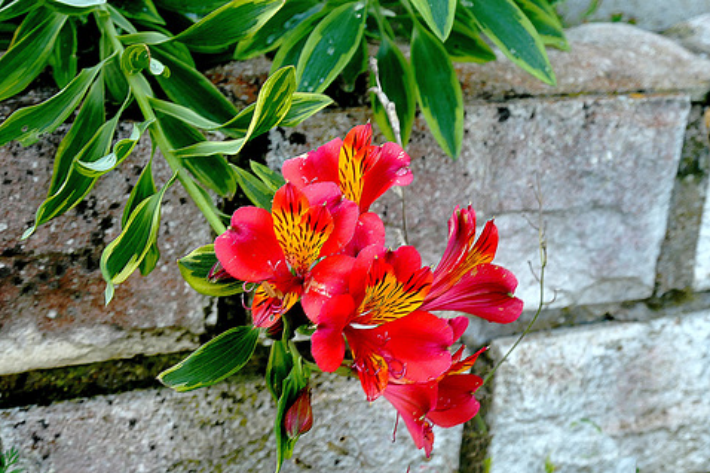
Prompt: Where along the depth axis is the alstroemeria flower at column 379, row 320, counting from the camera in meters? Just the number.
Response: 0.393

Prompt: Depth-wise, the red petal at column 480, row 295 or the thin twig at column 395, row 137: which comes first?
Response: red petal

Prompt: What is the distance between the camera and the green leaf at column 69, row 168 in meters? Just the number.
Response: 0.487

Prompt: depth of pixel column 470, row 438
Measure in meters. Just the number.
Response: 0.669

Prompt: Say whether pixel column 49, row 408 sits closer to the lens than the green stem at column 159, row 134 does.
Response: Nope.

Prompt: How far does pixel column 42, row 308 lie from the point of view of this shot in meters? Just the number.
Response: 0.537

Prompt: How far does pixel column 473, row 161 lie from the point of view of this shot in meters? Just the number.
Response: 0.599

